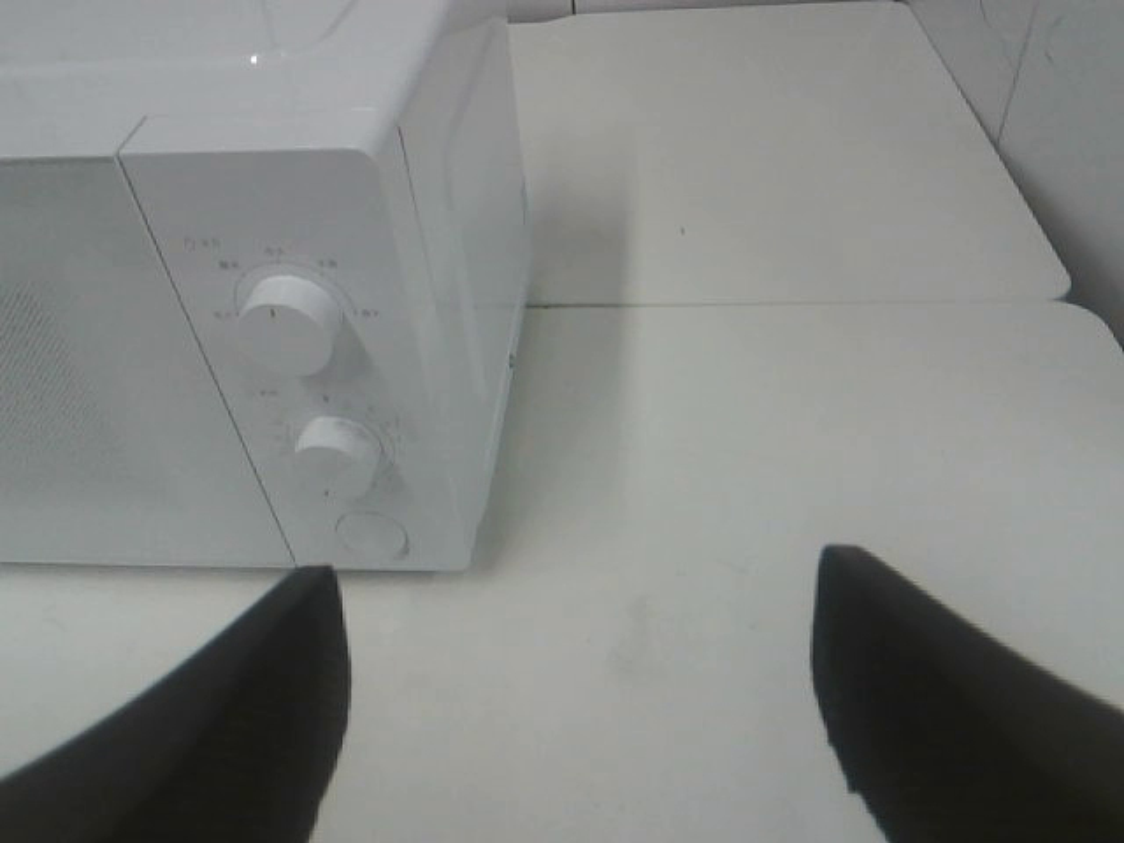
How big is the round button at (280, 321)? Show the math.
Actual span ≈ 3.5 cm
Opposite edges: (240, 308), (333, 339)
Apparent span = sqrt((333 - 240)^2 + (339 - 308)^2) = 98 px
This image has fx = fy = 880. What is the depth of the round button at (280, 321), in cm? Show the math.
Depth = focal length * actual span / apparent span = 880 * 3.5 / 98 = 31.4 cm
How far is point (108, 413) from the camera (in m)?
0.397
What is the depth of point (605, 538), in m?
0.478
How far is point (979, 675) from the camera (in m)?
0.090
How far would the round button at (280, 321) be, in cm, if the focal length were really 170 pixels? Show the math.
Depth = focal length * actual span / apparent span = 170 * 3.5 / 98 = 6.1 cm
